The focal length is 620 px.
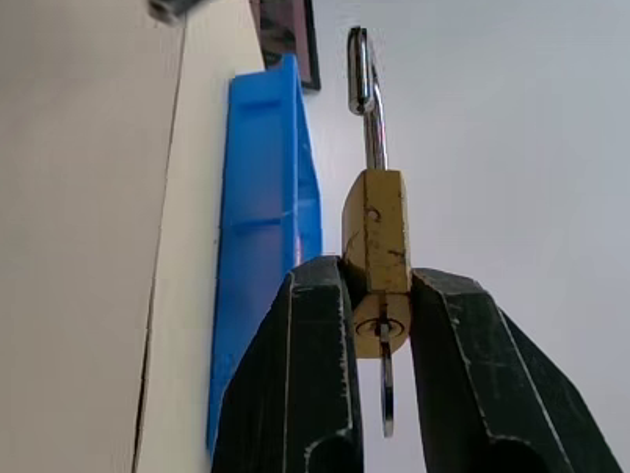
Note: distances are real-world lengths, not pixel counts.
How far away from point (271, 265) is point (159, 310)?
0.113 meters

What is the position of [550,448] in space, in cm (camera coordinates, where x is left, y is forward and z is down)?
(-2.3, 6.0, 2.1)

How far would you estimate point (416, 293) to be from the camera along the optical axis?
9.3 cm

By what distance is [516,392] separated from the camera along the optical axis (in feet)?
0.212

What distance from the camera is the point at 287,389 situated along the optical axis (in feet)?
0.212

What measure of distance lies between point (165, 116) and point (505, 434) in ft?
1.071

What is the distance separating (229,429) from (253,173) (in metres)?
0.410

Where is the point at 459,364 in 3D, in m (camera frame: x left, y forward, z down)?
(-0.016, 0.069, 0.014)

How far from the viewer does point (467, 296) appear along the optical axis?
0.082 metres

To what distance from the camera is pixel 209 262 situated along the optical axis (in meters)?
0.435

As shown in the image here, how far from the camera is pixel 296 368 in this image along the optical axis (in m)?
0.067

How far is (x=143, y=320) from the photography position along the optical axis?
0.930 feet

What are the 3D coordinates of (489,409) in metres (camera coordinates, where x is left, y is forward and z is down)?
(-0.018, 0.062, 0.018)

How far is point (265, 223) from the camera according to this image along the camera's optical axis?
429 millimetres

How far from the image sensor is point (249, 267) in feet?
1.360
